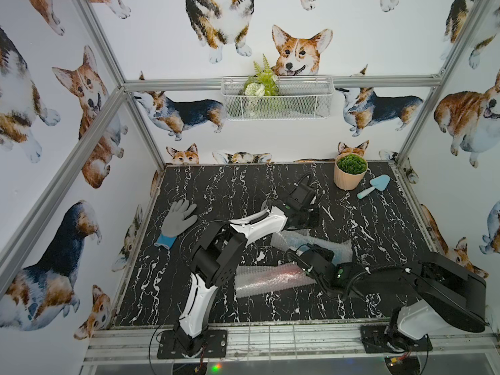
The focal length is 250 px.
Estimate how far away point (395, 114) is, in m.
1.091
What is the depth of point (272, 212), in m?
0.673
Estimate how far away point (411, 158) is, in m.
1.217
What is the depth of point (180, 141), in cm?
117.7
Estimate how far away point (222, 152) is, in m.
1.243
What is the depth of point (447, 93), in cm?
95.0
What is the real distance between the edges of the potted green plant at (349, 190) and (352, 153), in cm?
16.0
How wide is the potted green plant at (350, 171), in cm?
12.9
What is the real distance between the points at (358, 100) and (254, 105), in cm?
45.4
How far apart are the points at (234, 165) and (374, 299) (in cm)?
82.0
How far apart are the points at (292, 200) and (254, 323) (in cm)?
41.4
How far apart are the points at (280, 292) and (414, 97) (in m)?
0.923
